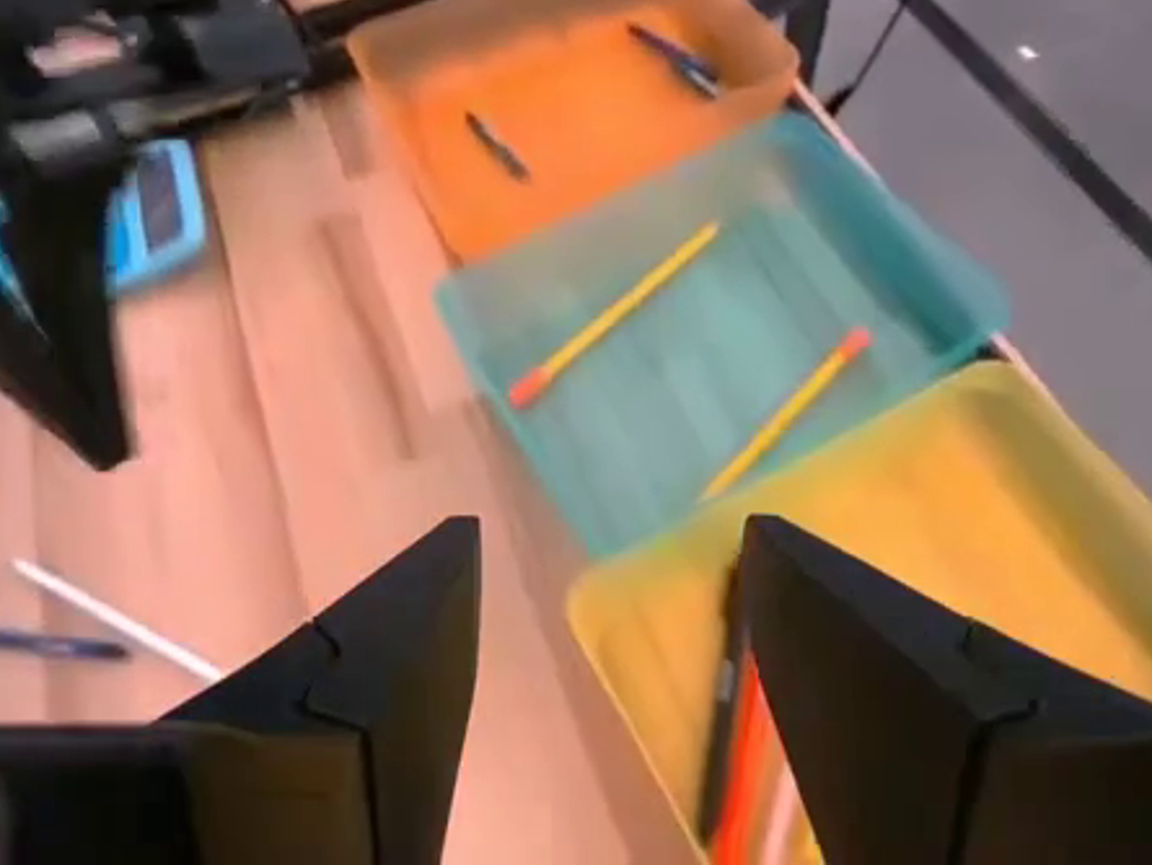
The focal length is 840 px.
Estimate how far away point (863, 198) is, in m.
0.519
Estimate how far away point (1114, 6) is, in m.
1.949
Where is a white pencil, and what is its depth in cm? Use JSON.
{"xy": [53, 584], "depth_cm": 45.8}
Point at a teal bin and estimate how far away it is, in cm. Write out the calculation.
Pixel: (824, 260)
Edges: (511, 426), (910, 212)
Span in the image = √((910 − 511)² + (426 − 212)²) = 453 px
Real span ≈ 26.9 cm
Distance = focal length × real span / span in the image = 840 × 26.9 / 453 = 49.9 cm
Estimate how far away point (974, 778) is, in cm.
6.1
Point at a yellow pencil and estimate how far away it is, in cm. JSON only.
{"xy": [526, 389], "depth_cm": 50.2}
